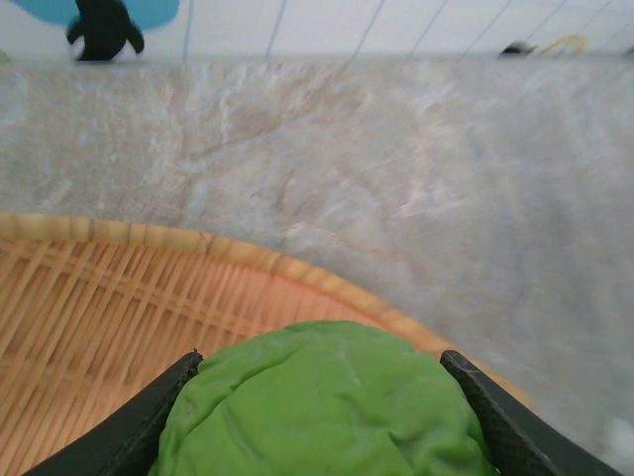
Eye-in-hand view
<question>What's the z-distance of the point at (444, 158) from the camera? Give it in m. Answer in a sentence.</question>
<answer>The camera sees the point at (444, 158) at a depth of 0.277 m.</answer>
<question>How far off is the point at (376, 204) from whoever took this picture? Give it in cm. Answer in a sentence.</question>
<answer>The point at (376, 204) lies at roughly 24.0 cm from the camera.</answer>
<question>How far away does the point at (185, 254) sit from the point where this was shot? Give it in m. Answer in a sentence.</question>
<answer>The point at (185, 254) has a depth from the camera of 0.163 m.</answer>
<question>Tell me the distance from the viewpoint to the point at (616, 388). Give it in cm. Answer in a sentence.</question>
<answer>The camera sees the point at (616, 388) at a depth of 24.3 cm.</answer>
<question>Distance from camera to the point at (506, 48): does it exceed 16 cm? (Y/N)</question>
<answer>Y</answer>
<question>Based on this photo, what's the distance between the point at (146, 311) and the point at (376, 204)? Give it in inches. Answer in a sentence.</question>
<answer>The segment joining the point at (146, 311) and the point at (376, 204) has a length of 5.7 in.</answer>
